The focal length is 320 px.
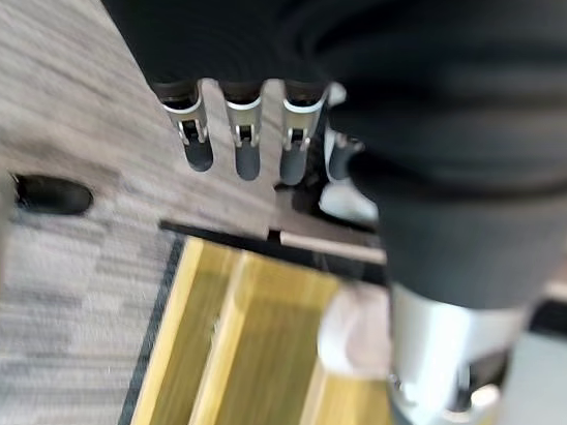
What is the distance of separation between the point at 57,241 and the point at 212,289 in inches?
10.50

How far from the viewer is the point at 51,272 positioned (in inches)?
21.56

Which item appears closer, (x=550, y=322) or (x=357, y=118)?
(x=357, y=118)

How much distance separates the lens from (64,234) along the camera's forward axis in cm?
55.7

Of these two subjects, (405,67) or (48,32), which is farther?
(48,32)

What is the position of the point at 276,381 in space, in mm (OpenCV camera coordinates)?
(-11, 258, 483)

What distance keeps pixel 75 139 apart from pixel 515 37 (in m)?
0.65

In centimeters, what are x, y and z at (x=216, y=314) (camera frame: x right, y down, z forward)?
(-12.7, 19.6, 61.2)

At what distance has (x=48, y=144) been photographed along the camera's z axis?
53.7cm

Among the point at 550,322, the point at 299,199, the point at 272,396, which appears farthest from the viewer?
the point at 299,199

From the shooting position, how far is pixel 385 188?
6.1 centimetres

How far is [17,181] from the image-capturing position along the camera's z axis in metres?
0.49

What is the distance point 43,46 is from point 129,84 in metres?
0.13

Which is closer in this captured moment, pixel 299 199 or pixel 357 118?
pixel 357 118

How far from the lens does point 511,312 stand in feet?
0.22

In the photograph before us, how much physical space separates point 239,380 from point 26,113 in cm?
51.7

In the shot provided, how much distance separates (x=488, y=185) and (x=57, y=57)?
2.191 ft

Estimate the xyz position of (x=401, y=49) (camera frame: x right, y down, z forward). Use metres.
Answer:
(0.017, -0.024, 0.048)

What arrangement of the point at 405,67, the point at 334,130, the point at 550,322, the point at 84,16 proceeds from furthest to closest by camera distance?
the point at 84,16 > the point at 550,322 > the point at 334,130 > the point at 405,67

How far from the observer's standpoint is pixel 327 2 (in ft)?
0.17

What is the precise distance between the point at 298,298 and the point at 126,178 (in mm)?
382

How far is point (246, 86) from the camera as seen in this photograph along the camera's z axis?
141 millimetres

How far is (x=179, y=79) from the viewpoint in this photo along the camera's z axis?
89mm
